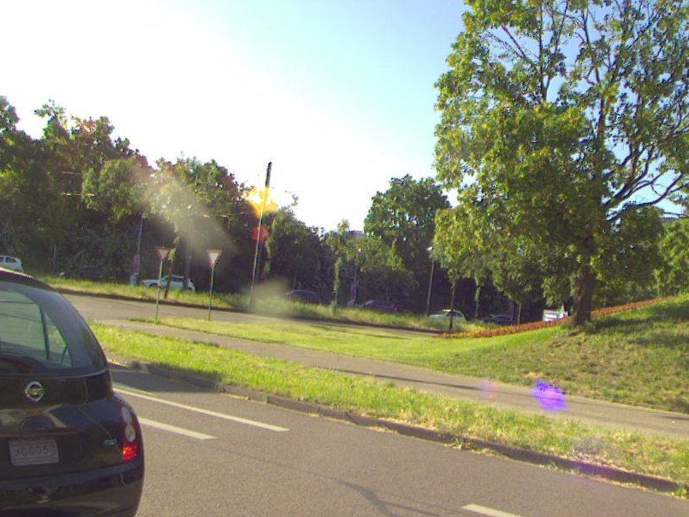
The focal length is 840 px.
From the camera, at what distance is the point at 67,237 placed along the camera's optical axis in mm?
74924

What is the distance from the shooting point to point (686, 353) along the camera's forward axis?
1995 centimetres

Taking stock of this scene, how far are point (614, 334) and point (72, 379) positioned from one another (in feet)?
68.4

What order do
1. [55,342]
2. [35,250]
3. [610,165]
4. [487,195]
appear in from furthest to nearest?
[35,250], [487,195], [610,165], [55,342]

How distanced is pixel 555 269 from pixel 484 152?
19.4 m

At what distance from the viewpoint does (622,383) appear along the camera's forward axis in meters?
18.4

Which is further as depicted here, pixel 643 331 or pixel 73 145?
pixel 73 145

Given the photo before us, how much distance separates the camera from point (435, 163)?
23.5 meters

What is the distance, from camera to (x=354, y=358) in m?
24.7

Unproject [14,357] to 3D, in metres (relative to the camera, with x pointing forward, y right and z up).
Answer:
(3.90, -1.51, -0.44)

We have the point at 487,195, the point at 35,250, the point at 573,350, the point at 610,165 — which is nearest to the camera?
the point at 610,165

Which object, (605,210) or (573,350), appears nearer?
(605,210)

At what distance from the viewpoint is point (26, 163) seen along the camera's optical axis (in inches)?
2921

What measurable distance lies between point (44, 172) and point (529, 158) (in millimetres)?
62777

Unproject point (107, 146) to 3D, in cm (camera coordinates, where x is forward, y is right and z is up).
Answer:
(7785, -2136, 964)

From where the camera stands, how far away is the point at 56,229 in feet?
236

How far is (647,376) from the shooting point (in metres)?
18.8

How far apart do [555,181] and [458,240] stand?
3.52 meters

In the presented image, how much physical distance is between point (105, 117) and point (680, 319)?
66301 mm

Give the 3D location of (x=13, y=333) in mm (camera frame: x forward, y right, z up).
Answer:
(4010, -1555, -342)

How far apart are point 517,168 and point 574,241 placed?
3.00 m

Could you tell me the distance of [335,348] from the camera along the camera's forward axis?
28.0m

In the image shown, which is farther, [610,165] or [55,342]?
[610,165]
